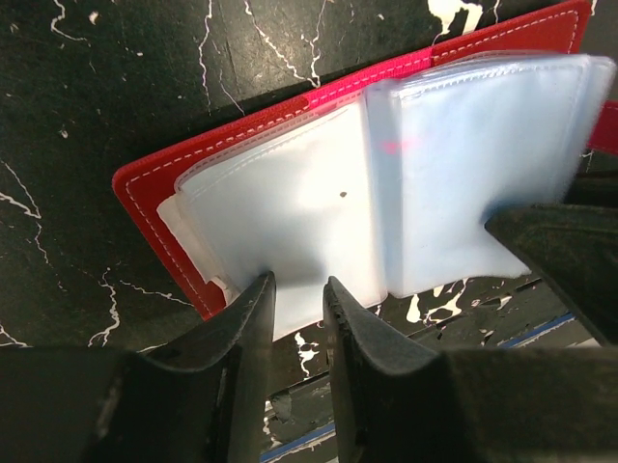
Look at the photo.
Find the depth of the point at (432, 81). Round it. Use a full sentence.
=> Along the camera's viewing axis, the point at (432, 81) is 4in out.
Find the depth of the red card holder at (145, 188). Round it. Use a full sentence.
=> Along the camera's viewing axis, the red card holder at (145, 188) is 4in out.
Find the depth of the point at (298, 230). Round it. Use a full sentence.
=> Along the camera's viewing axis, the point at (298, 230) is 5in out.
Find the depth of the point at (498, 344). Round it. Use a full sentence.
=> Along the camera's viewing axis, the point at (498, 344) is 11in out.
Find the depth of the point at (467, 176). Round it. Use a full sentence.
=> Along the camera's viewing axis, the point at (467, 176) is 5in out.
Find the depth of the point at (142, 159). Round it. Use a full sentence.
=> Along the camera's viewing axis, the point at (142, 159) is 4in out.
